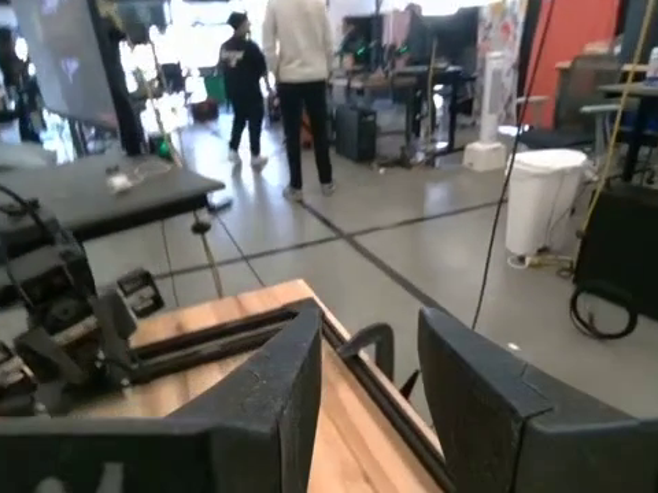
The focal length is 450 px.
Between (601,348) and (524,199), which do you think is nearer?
(601,348)

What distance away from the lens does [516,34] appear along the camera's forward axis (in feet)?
16.418

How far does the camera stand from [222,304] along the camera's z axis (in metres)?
0.862

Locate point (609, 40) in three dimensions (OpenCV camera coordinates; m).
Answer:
(2.744, -2.018, 4.299)

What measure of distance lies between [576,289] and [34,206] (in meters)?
2.771

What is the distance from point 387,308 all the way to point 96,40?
208.8 centimetres

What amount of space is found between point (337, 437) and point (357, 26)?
5.884 meters

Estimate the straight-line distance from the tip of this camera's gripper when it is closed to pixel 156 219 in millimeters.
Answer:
1090

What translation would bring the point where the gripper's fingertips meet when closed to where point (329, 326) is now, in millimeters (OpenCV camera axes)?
(-10, 119, 658)

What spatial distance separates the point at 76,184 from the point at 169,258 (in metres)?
2.058

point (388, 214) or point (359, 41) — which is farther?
point (359, 41)

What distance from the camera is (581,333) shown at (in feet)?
7.596

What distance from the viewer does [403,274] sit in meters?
2.967

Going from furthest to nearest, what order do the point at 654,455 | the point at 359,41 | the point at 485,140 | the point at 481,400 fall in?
the point at 359,41
the point at 485,140
the point at 481,400
the point at 654,455

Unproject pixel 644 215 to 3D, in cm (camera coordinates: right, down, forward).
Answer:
(162.1, -15.8, 224.9)

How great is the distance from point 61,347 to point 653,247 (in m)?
2.661

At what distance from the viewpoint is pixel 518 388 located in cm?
6.6

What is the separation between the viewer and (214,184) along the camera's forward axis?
1.166 m

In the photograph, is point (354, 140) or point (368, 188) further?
point (354, 140)

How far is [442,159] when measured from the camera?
5.585 m

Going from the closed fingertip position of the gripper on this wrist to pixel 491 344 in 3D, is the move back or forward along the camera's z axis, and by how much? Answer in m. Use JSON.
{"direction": "back", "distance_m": 0.025}

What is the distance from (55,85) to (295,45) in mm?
2795

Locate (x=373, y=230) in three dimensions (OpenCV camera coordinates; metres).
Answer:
(0.364, -0.128, 3.630)

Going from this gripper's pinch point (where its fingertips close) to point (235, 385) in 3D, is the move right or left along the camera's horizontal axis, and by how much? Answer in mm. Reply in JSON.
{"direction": "left", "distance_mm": 25}

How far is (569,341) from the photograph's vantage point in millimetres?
2262

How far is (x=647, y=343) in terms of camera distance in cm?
222.2

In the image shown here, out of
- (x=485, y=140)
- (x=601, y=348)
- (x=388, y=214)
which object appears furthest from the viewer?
(x=485, y=140)
